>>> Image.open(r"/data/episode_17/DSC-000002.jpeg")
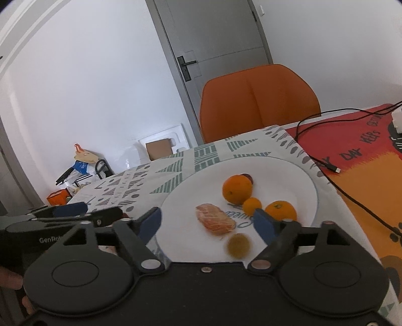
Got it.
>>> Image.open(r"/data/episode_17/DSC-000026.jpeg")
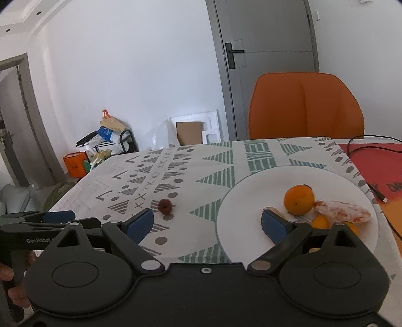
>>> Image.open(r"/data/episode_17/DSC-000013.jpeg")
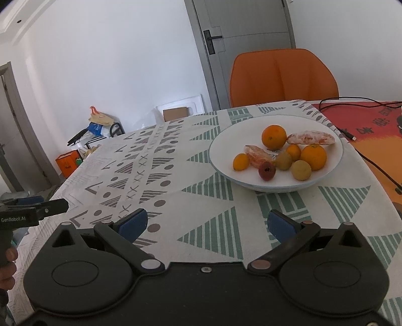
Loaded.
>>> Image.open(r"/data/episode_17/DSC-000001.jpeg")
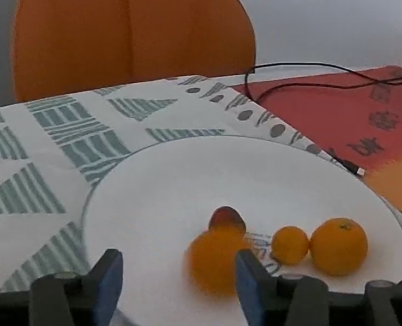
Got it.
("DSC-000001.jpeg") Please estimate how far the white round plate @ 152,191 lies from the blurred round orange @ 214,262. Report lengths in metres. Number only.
0.080
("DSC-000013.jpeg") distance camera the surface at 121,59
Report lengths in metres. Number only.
1.475
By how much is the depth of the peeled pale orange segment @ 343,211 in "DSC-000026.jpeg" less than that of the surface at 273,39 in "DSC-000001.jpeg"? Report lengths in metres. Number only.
0.924
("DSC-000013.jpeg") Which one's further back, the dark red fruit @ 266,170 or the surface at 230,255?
dark red fruit @ 266,170
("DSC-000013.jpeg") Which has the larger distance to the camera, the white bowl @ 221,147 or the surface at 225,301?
white bowl @ 221,147
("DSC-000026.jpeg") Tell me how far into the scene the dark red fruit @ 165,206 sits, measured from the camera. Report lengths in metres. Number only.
0.289
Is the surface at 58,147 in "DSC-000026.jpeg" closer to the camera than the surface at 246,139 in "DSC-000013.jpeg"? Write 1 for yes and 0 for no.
0
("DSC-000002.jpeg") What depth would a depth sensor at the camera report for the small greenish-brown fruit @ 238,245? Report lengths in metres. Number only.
0.201
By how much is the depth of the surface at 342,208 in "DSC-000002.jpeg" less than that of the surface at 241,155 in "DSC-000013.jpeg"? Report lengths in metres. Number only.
0.101
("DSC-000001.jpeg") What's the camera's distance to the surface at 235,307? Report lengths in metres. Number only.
0.224
